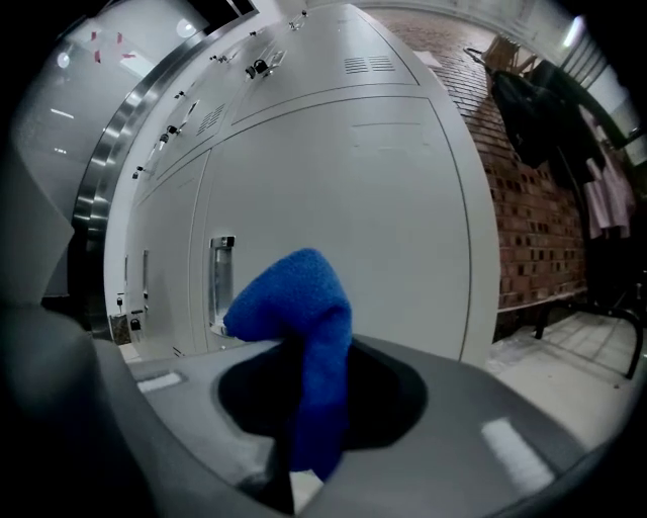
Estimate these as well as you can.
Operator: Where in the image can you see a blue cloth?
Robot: (304, 304)
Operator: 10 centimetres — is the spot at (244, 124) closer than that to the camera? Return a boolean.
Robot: false
